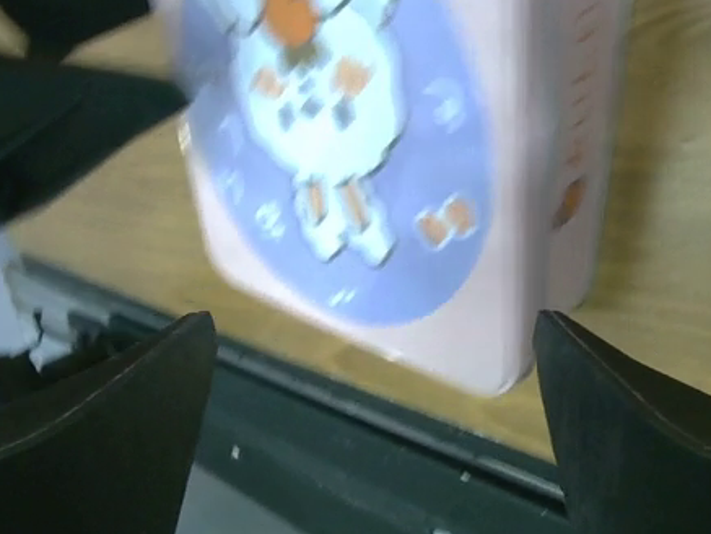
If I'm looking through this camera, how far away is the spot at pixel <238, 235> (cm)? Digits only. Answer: 30.4
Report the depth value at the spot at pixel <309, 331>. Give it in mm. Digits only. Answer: 404
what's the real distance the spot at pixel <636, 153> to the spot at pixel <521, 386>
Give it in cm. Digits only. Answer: 12.5
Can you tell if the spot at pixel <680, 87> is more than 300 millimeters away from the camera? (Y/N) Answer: N.
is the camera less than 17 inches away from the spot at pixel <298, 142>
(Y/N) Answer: Y.
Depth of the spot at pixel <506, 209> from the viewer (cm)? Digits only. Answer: 19.1
